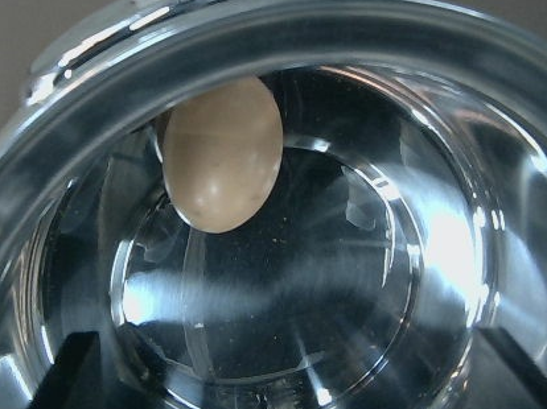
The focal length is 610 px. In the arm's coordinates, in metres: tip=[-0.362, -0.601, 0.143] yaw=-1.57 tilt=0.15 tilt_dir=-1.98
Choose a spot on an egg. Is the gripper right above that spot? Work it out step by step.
Egg: pixel (222, 136)
Going straight down, the gripper lands at: (218, 194)
Gap right in the image ≈ -0.007 m
Gap up in the image ≈ 0.044 m
Image right, in the arm's axes = (cos(yaw), sin(yaw)) = (cos(-1.57), sin(-1.57)) = (0.001, -1.000)
Image up, in the arm's axes = (-sin(yaw), cos(yaw)) = (1.000, 0.001)
Move = gap right * image right + gap up * image up = -0.007 * (0.001, -1.000) + 0.044 * (1.000, 0.001) = (0.044, 0.007) m
Goal = tip + move = (-0.362, -0.601) + (0.044, 0.007) = (-0.318, -0.594) m
Length of the move = sqrt(0.044^2 + 0.007^2) = 0.045 m
Lined up (within 0.02 m)? 0.045 >= 0.02, so no
